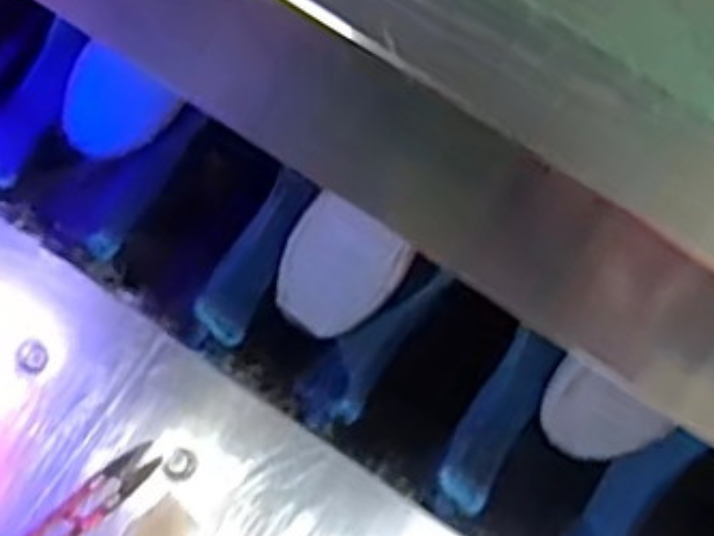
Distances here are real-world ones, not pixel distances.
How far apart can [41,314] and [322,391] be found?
0.19 metres

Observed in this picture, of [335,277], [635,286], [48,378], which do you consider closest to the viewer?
[635,286]

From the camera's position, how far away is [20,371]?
0.74 meters

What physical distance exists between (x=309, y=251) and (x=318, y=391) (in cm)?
9.3

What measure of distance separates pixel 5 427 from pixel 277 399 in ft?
0.72

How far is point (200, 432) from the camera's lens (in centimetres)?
73.5

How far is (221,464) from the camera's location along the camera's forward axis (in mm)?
728

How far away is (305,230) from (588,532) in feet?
0.88

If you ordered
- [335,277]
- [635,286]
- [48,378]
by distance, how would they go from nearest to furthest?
[635,286] < [48,378] < [335,277]

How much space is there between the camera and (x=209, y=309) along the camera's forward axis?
81.2cm

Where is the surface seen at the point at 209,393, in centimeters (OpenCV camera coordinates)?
(-9.1, 7.8, 74.7)

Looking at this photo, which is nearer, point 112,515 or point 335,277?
point 112,515

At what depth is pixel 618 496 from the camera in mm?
809

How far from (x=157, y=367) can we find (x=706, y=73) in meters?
0.46

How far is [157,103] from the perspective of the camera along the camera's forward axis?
0.84m

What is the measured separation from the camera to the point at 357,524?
0.73m

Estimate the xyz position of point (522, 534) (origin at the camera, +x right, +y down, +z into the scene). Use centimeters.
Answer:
(11.6, 19.0, 87.6)

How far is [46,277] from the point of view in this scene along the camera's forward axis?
2.494 ft

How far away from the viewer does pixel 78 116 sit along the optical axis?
835 millimetres

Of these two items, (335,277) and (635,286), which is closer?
(635,286)

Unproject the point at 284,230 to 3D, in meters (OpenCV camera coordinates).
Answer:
(-0.050, -0.025, 0.826)

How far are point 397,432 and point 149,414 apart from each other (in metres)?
0.23

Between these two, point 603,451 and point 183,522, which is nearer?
point 183,522
